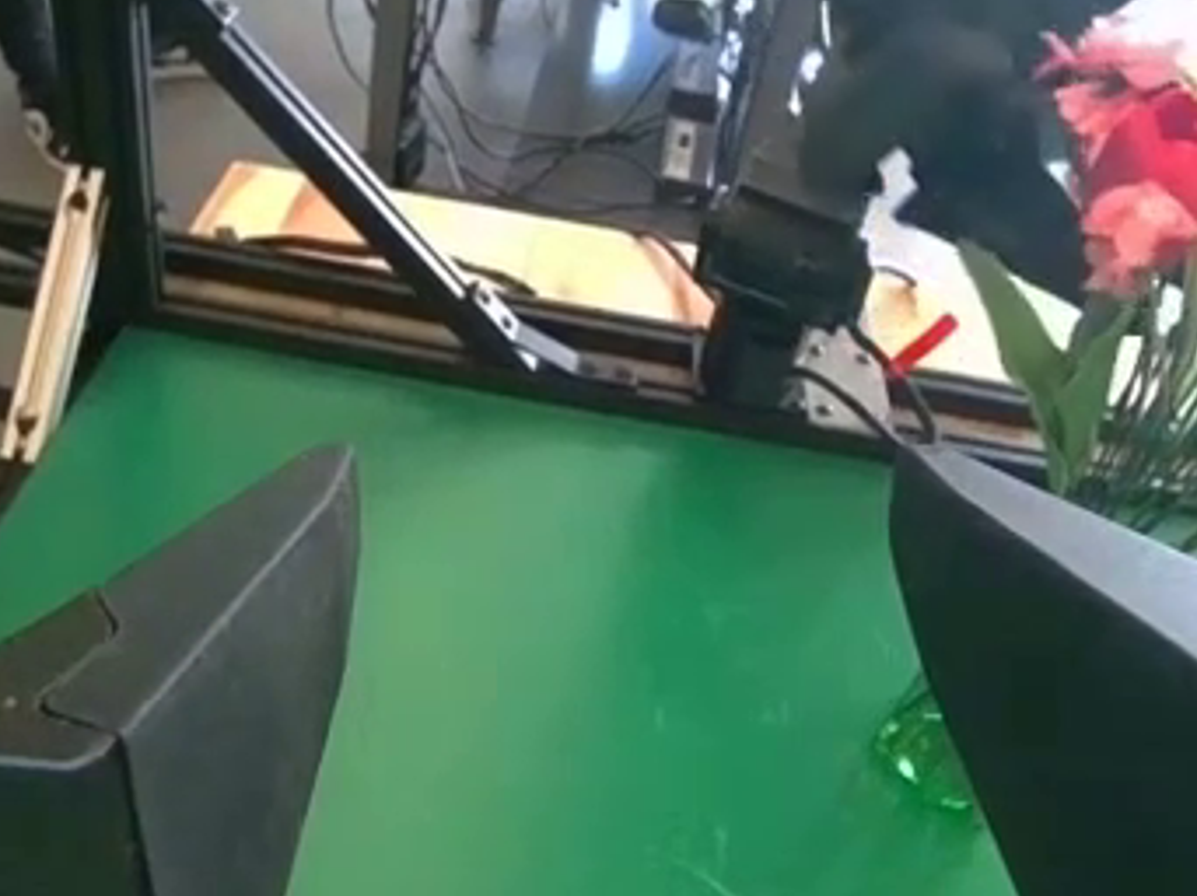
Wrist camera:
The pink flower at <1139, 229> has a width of 2.8cm.
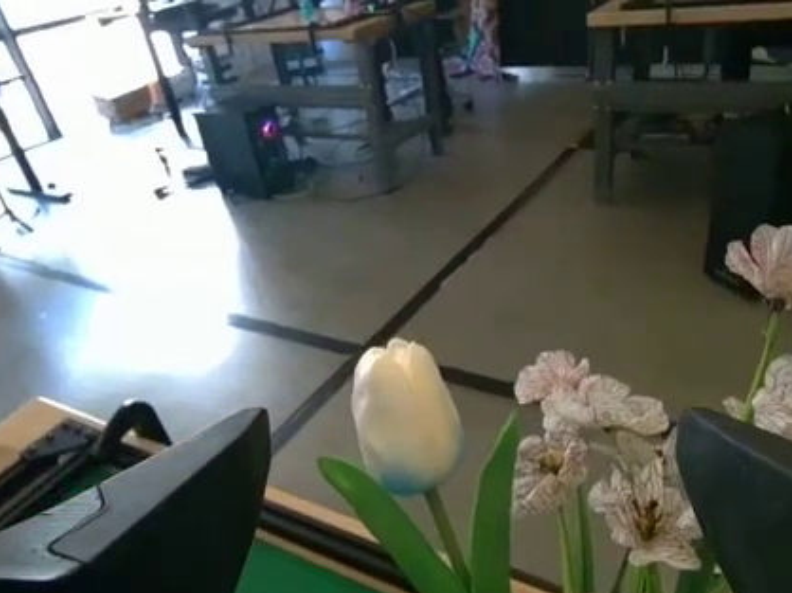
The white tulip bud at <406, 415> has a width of 3.0cm.
